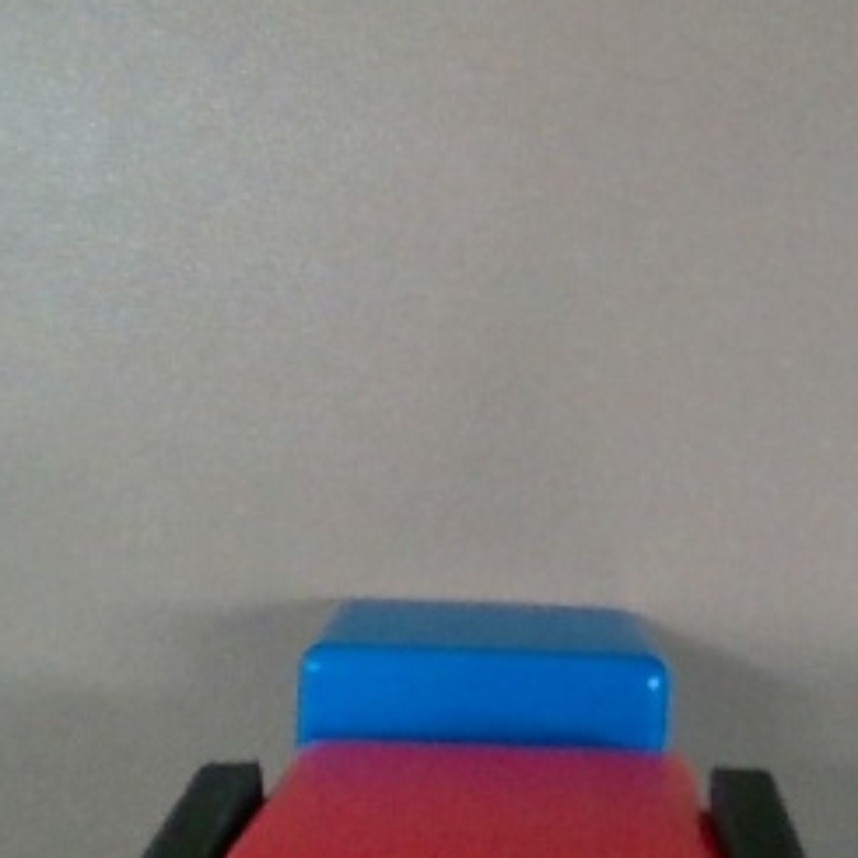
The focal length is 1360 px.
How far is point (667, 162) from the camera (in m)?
0.235
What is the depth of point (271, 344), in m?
0.230
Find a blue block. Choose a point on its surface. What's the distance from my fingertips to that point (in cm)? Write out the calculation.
Where the fingertips would meet: at (497, 845), depth ≈ 16.4 cm
Blue block: at (393, 670), depth ≈ 18.5 cm
Ahead = object depth - fingertip depth = 18.5 - 16.4 = 2.1 cm
Right of the fingertips ≈ -1.5 cm
Down from the fingertips ≈ -1.6 cm
Distance = sqrt(ahead^2 + right^2 + down^2) = sqrt(2.1^2 + (-1.5)^2 + (-1.6)^2) = 3.0 cm
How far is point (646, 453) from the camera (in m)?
0.234
